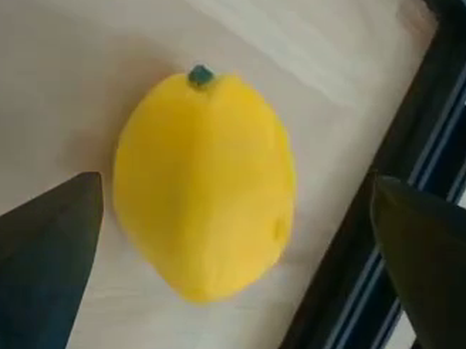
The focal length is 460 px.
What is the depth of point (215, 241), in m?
0.113
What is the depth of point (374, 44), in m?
0.206
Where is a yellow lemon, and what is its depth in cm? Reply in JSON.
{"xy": [203, 161], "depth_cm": 10.8}
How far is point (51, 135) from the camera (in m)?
0.126
